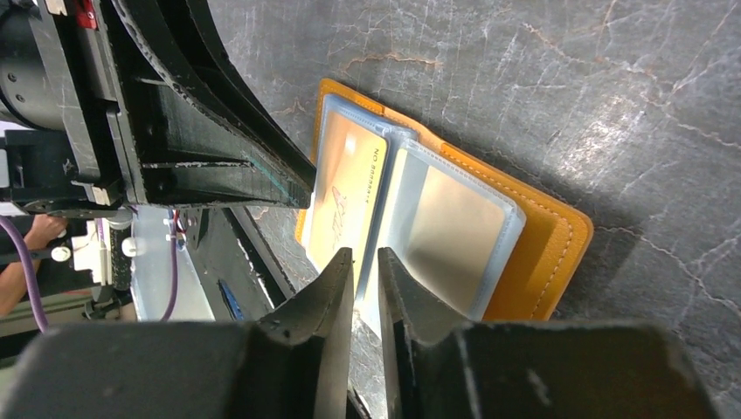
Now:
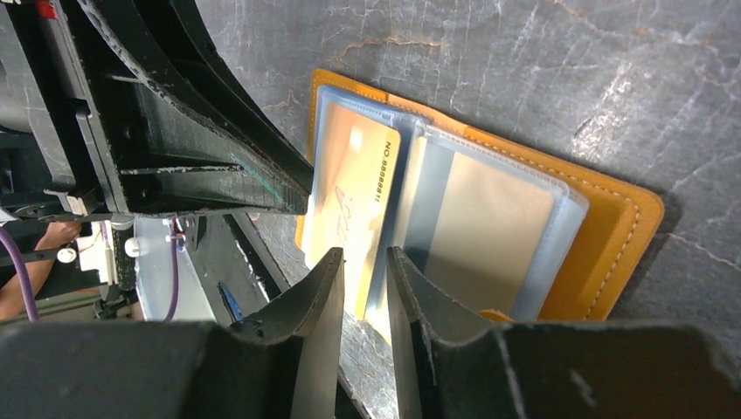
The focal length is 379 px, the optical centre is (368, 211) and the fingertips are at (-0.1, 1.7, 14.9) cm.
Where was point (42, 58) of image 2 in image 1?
[77, 63]
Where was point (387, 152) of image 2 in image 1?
[375, 157]
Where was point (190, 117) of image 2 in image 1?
[209, 117]
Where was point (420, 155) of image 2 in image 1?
[401, 165]
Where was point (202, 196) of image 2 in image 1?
[213, 190]
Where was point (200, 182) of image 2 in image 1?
[213, 176]
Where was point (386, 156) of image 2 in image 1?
[375, 161]
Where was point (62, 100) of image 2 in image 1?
[92, 100]
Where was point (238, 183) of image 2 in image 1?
[247, 178]
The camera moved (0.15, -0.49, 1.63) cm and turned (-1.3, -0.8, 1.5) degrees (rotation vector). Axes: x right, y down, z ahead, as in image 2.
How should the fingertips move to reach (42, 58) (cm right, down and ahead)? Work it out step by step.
In image 1: (77, 63)
Lens distortion: small
Corrected for the turn = (77, 63) rotated by (1.3, 0.8, -1.5) degrees = (79, 62)
Shift in x = 79 - 42 = 37 px
Pixels from centre = 79 - 368 = -289 px
Depth = (focal length · move right - pixels from centre · move ahead) / shift = (379 · 0.15 - (-289) · 1.63) / 37 = (56.85 - (-471.07)) / 37 = 527.92 / 37 = 14.3 cm
Right of the camera ≈ -12.5 cm
Down from the camera ≈ -5.8 cm
From the fingertips = (right, down, depth) - fingertips = (-12.5, -5.8, 14.3) - (-0.1, 1.7, 14.9) = (-12.4, -7.5, -0.6) cm
Would the fingertips close on that exact spot? no
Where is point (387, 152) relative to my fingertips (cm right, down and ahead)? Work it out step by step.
In image 1: (375, 157)
Lens distortion: small
Corrected for the turn = (375, 157) rotated by (1.3, 0.8, -1.5) degrees = (379, 148)
Shift in x = 379 - 387 = -8 px, too small to triangulate
Estimated depth ≈ 14.1 cm
Right of the camera = (x - centre x) · depth / focal length = (387 - 368) · 14.1 / 379 = 0.7 cm
Down from the camera = (y - centre y) · depth / focal length = (152 - 211) · 14.1 / 379 = -2.2 cm
From the fingertips = (right, down, depth) - fingertips = (0.7, -2.2, 14.1) - (-0.1, 1.7, 14.9) = (0.8, -3.9, -0.8) cm
Would the fingertips close on that exact spot? no
